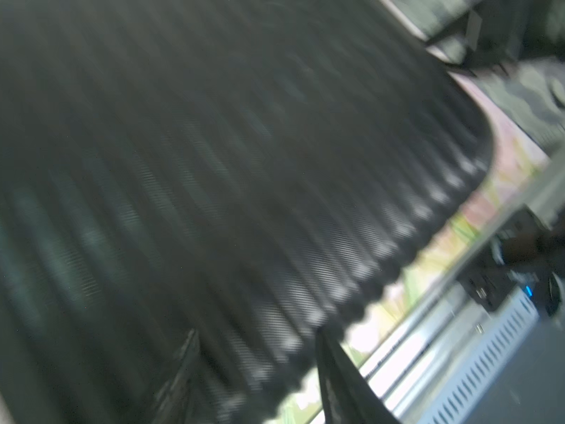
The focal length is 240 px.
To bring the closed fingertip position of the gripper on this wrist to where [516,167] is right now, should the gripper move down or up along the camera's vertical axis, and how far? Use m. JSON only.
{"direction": "up", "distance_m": 0.127}

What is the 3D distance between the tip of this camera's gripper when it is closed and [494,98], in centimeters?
69.7

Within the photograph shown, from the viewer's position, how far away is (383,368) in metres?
0.35

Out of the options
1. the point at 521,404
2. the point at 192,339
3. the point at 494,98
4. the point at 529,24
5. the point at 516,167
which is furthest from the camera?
the point at 494,98

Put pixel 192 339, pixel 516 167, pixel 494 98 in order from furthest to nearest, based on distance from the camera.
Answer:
pixel 494 98 → pixel 516 167 → pixel 192 339

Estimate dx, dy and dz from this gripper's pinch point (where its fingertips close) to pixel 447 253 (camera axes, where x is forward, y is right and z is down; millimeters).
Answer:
(319, 274, 14)

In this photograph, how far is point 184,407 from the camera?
77 millimetres

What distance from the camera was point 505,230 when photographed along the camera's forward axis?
0.41 meters

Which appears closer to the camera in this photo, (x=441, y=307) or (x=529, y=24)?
(x=529, y=24)

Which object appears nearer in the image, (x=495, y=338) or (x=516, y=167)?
(x=495, y=338)

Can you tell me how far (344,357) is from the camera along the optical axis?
80 mm

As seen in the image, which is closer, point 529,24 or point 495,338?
point 529,24

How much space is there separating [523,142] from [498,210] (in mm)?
163

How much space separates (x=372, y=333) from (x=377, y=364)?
1.43 inches

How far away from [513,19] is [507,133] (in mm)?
379

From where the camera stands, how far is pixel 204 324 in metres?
0.17

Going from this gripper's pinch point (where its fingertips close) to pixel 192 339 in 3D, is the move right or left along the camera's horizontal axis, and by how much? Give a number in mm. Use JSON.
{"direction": "left", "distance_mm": 22}

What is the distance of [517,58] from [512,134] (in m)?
0.37

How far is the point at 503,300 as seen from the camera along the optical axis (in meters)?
0.40

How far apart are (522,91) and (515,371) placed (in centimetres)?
50.5

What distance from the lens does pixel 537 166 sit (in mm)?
501

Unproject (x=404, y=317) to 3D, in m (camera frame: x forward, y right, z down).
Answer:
(0.375, 0.178, 0.145)

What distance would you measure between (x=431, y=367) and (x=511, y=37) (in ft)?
1.22

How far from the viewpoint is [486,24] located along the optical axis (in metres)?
0.23

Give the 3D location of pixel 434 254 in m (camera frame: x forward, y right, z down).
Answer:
(0.411, 0.242, 0.064)

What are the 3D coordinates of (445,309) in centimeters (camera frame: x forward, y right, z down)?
(38.8, 24.2, 13.8)

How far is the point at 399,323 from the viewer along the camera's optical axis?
370 mm
